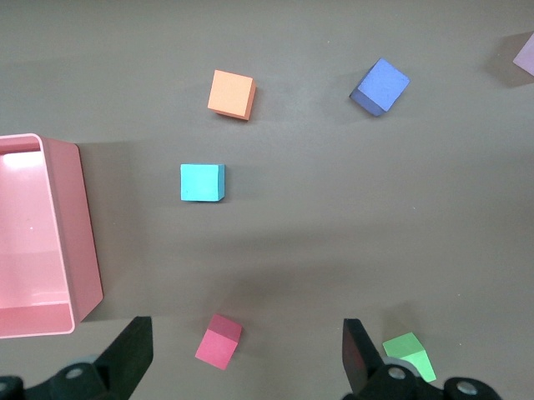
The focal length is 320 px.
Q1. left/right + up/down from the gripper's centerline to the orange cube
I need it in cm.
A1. 4.8 centimetres to the left; 21.0 centimetres up

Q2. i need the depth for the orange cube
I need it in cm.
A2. 50.2 centimetres

